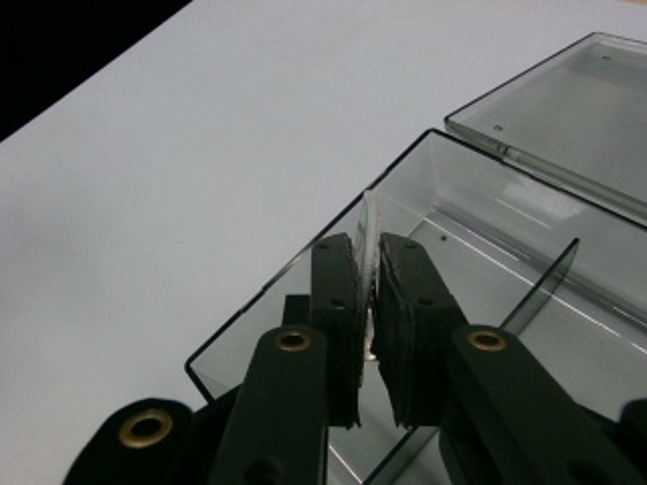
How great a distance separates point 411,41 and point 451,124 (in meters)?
0.134

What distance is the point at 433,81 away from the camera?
246 millimetres

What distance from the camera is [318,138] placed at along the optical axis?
0.249m

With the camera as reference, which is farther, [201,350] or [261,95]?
[261,95]

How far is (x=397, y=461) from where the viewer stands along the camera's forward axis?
0.430ft

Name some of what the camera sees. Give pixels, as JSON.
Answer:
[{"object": "smoky-grey transparent plastic box", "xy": [526, 251]}]

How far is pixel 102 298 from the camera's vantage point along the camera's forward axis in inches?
9.10

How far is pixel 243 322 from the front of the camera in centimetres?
14.6

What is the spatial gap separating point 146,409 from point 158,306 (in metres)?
0.168

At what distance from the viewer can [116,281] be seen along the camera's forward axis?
0.769ft

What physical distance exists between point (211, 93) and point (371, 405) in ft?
0.790

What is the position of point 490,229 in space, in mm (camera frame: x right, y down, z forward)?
(69, -5, 181)

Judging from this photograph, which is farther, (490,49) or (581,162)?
(490,49)

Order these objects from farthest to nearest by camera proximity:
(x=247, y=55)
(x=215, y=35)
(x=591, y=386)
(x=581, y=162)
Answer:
(x=215, y=35) → (x=247, y=55) → (x=581, y=162) → (x=591, y=386)

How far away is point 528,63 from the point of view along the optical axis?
23.2 centimetres

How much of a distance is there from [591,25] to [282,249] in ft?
0.671

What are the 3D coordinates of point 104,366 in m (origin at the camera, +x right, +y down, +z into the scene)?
(-0.103, 0.059, 0.206)

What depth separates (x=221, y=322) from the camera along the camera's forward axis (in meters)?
0.200
